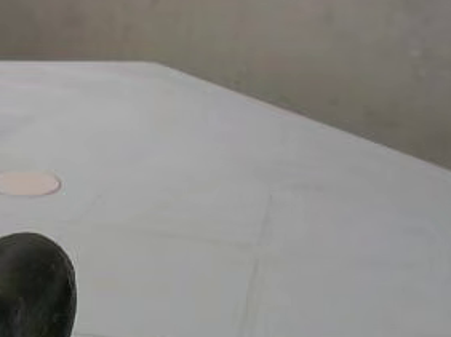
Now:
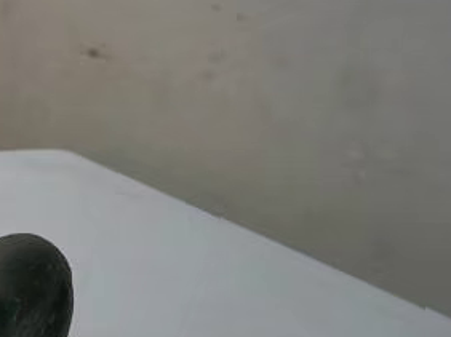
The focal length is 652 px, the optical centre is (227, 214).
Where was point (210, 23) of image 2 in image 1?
out of view
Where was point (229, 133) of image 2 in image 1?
[300, 41]
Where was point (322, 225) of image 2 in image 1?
[385, 123]
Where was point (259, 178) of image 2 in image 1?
[328, 81]
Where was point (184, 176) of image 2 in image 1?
[260, 84]
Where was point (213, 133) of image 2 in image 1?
[286, 42]
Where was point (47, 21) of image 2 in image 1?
out of view
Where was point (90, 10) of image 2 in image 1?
out of view
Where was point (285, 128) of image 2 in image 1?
[351, 33]
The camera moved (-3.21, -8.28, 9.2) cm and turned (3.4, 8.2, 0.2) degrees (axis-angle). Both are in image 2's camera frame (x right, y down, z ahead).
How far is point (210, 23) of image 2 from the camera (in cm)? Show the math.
Match in image 1: out of view, so can't triangulate
Depth by eye ≈ 81.6 cm
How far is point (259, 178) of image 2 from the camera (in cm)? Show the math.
Match in image 1: (328, 81)
Lens distortion: small
Without the rotation = (328, 81) rotated by (-3.4, -8.2, -0.2) degrees = (233, 122)
Parallax in y = 122 − 178 = -56 px
Pixels from centre = 122 − 214 = -92 px
Depth = (focal length × move down − pixels from centre × move ahead) / parallax = (652 × (-8.28) − (-92) × 9.2) / (-56) = (-5398.56 − (-846.4)) / (-56) = -4552.16 / (-56) = 81.3 cm
